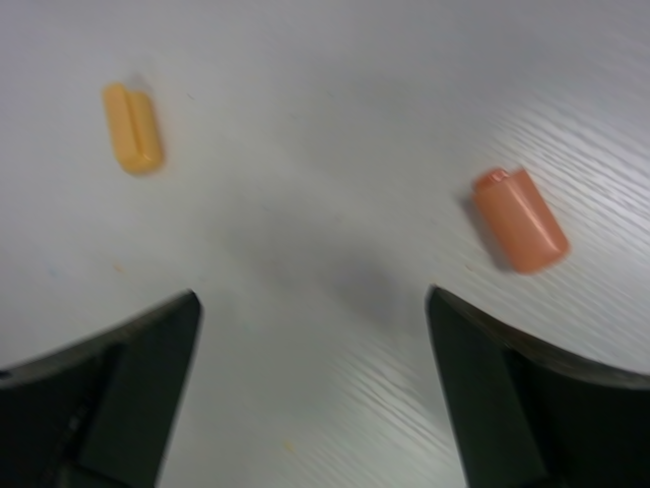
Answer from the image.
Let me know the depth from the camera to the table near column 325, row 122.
That's 19.1 cm.

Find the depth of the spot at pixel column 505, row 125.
The depth is 17.0 cm.

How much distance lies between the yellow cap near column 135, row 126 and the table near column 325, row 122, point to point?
Best guess: 9.8 cm.

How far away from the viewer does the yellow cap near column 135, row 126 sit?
That's 20.4 cm.

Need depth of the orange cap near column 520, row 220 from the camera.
The depth is 15.9 cm.

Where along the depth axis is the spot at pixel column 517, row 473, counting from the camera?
That's 8.1 cm.

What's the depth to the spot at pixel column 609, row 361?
It's 16.6 cm away.

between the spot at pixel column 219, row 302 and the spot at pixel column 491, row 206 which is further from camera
That would be the spot at pixel column 219, row 302.

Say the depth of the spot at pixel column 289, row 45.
Depth: 19.2 cm.

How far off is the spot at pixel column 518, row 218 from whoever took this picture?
Somewhere near 15.9 cm.

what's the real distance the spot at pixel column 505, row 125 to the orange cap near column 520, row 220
About 4.3 cm, straight-line.

